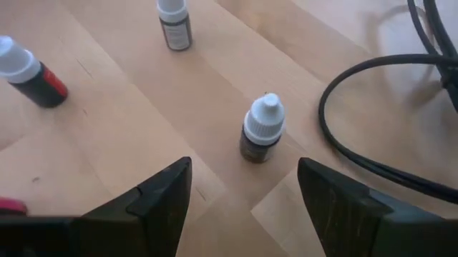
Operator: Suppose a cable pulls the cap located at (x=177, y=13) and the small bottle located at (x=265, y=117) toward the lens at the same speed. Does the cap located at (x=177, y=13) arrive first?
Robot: no
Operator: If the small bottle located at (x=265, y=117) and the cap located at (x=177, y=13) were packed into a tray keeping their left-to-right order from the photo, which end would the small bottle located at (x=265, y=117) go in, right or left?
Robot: right
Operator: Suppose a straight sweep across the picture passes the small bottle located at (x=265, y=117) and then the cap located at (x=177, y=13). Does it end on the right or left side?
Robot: left
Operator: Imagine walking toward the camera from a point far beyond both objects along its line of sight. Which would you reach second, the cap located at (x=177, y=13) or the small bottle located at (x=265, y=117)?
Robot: the small bottle
